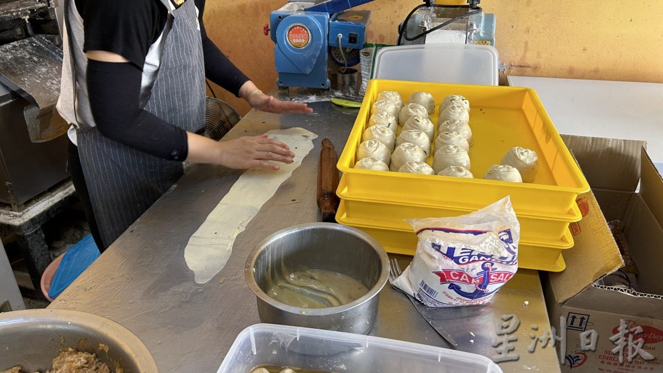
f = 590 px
Of the metal bowl near (325,257) and the flattened dough near (241,207), the shallower in depth is the metal bowl.
Measured along its longest side, the clear plastic container near (342,353) is about 34.2 centimeters.
To fit around the metal bowl near (325,257), the fingers should spread 21.0 centimeters.
Straight-line distance, the clear plastic container near (342,353) to the flattened dough near (241,207): 43.5 centimeters.
From where the picture was taken, the white plastic box lid near (440,63) is about 144.5 centimeters away.
Side to side, the width of the flour bag near (463,256) is about 13.7 centimeters.
